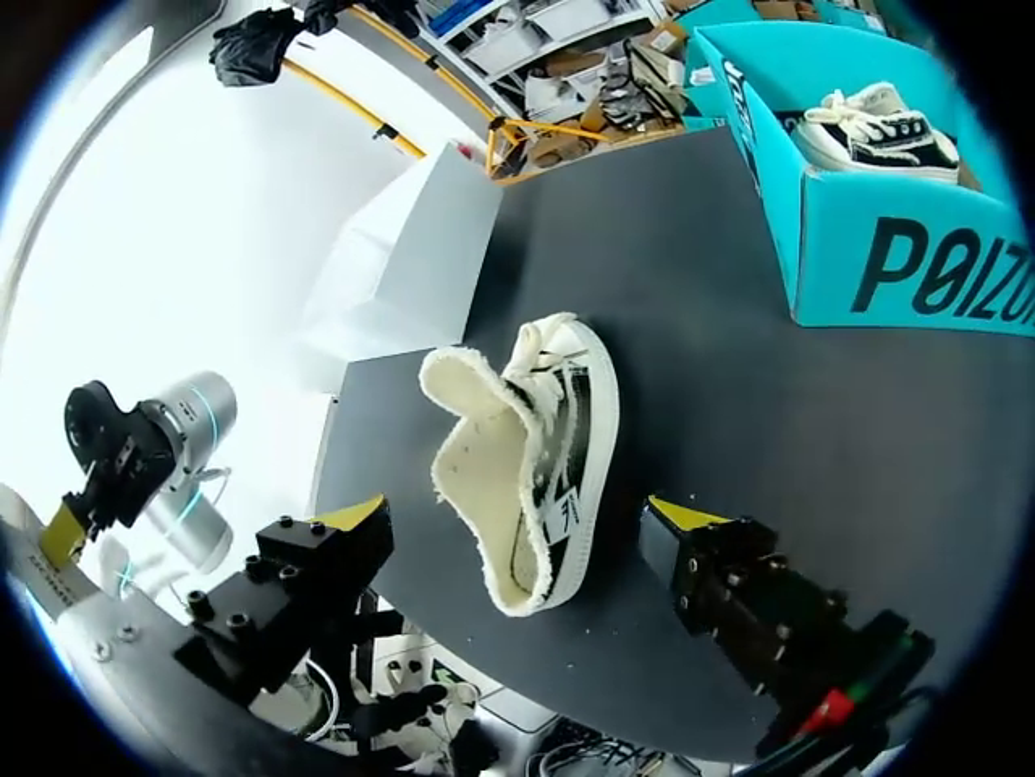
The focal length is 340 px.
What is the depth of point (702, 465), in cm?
22.5
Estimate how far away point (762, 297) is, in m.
0.227
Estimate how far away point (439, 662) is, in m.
1.173
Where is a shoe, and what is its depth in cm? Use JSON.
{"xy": [552, 462], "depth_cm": 22.6}
